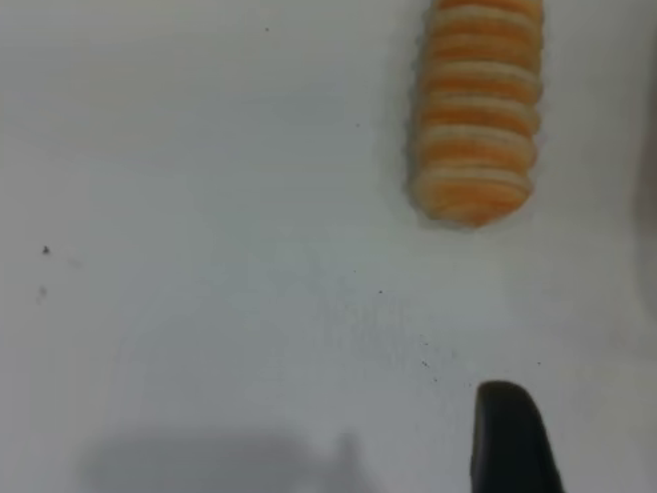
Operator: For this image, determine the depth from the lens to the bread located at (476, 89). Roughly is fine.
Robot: 404 mm
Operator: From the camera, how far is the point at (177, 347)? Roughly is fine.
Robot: 391 mm
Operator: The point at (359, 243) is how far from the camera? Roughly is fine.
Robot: 414 mm
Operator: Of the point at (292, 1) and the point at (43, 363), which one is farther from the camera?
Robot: the point at (292, 1)
